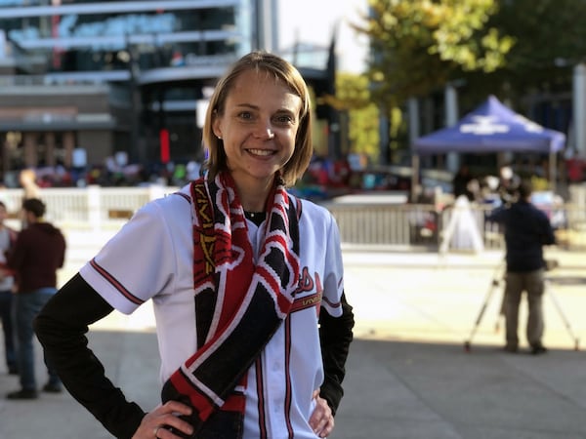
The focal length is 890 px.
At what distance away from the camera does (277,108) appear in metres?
2.32

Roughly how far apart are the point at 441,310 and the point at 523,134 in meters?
7.78

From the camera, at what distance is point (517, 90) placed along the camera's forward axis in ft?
96.2

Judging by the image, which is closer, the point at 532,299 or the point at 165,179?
the point at 532,299

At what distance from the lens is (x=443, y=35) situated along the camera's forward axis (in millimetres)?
25078

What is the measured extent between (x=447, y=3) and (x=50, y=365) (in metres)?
24.3

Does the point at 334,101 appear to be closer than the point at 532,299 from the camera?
No

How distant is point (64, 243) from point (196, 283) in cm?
593

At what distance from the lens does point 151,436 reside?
2.13 meters

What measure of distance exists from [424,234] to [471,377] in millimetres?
9508

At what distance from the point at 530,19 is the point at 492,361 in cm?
2022

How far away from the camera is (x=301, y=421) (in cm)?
228

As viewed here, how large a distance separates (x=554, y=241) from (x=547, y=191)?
35.4 ft

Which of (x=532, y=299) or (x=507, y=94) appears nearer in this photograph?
(x=532, y=299)

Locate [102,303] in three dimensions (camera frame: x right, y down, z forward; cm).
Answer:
(-46, 20, 216)

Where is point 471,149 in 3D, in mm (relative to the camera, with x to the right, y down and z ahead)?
(3739, -1465, 18719)

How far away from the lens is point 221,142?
97.4 inches

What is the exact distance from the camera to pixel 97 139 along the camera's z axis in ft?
205

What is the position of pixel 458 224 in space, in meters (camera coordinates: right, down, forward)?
(3.09, 0.10, 16.67)

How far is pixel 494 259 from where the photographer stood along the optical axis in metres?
16.3

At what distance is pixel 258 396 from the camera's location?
218 cm

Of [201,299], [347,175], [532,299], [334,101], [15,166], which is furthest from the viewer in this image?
[15,166]

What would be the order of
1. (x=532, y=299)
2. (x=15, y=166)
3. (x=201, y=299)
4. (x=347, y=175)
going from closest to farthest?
(x=201, y=299) < (x=532, y=299) < (x=347, y=175) < (x=15, y=166)
